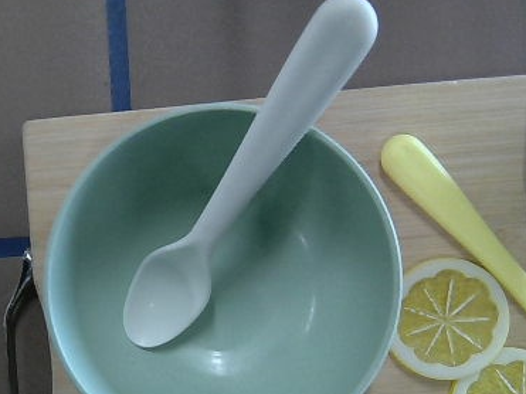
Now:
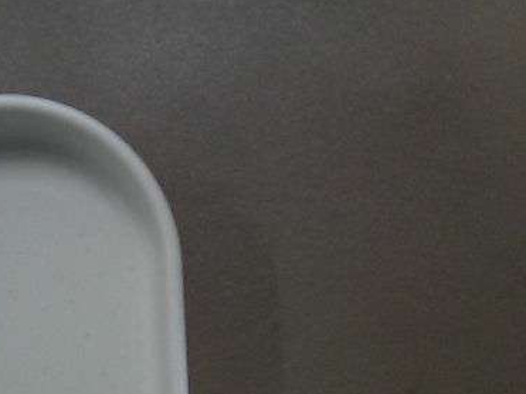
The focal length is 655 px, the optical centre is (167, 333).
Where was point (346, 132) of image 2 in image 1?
out of view
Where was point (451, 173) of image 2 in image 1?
out of view
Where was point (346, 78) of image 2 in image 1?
out of view
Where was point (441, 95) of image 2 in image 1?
out of view
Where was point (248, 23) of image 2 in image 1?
out of view
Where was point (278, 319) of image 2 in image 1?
out of view
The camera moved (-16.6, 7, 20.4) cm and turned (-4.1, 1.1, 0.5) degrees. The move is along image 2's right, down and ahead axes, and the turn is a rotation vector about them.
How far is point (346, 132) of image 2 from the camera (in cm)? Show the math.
Match in image 1: out of view, so can't triangulate
Depth by eye: about 13.9 cm
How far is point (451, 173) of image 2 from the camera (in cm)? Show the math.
Match in image 1: out of view, so can't triangulate
Depth by eye: about 14.0 cm
